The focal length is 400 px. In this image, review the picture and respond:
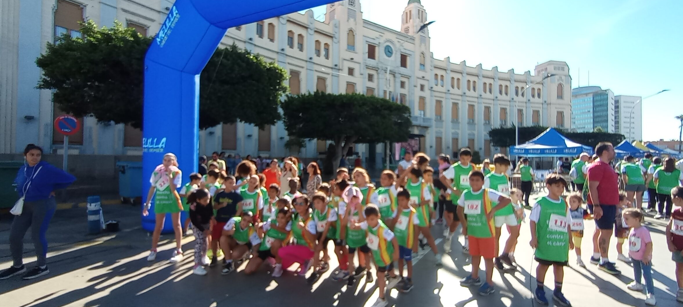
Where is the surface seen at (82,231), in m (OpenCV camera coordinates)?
(-5.22, 1.57, 8.25)

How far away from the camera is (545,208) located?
4289 millimetres

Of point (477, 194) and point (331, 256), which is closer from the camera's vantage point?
point (477, 194)

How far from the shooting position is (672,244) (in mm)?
4171

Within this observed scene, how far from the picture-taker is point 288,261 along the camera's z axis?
5446 mm

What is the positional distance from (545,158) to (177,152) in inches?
1916

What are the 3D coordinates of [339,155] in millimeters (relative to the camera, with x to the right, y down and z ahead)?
(-105, 153, 26140)

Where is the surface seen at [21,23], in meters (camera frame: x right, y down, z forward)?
(-12.52, -5.09, 16.21)

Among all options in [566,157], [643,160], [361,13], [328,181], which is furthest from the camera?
[361,13]

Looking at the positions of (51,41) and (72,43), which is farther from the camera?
(51,41)

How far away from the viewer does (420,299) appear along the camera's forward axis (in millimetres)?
4574

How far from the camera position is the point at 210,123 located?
54.8ft

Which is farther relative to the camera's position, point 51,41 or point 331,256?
point 51,41

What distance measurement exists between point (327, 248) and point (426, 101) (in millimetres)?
37855

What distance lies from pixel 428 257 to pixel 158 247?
4.58 meters

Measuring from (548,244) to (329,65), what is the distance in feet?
100

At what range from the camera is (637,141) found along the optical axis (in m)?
28.2

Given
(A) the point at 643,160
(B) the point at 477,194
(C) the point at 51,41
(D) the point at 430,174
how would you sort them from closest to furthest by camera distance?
1. (B) the point at 477,194
2. (D) the point at 430,174
3. (A) the point at 643,160
4. (C) the point at 51,41

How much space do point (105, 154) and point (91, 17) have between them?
20.4 feet

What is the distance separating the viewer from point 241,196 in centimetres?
594

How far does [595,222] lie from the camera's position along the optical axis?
560 centimetres

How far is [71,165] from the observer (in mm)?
17561

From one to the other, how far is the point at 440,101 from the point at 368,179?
133 ft
